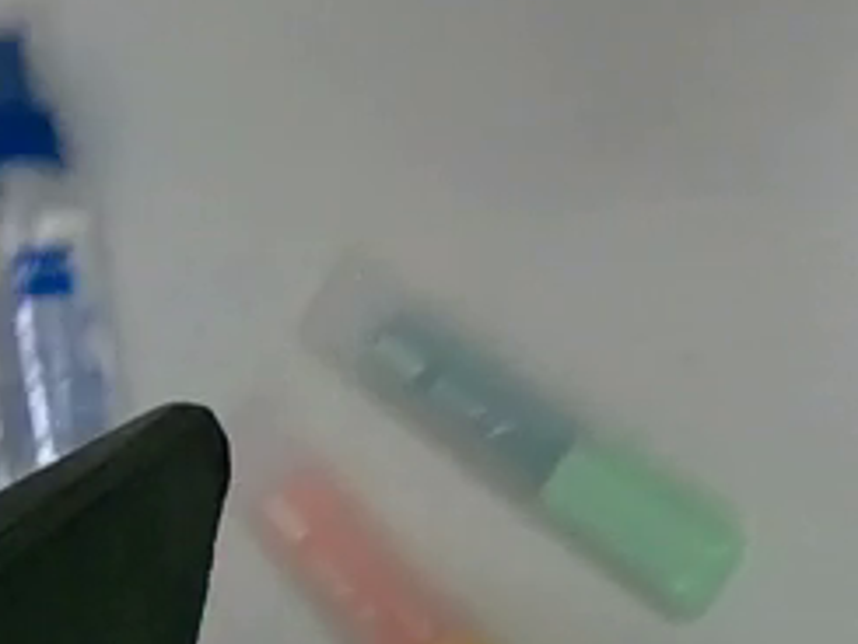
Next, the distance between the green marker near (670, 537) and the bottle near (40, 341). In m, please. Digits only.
0.156
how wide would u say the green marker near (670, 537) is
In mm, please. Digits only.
24
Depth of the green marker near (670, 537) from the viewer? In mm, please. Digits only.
308
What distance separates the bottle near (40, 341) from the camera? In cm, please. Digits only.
32.8
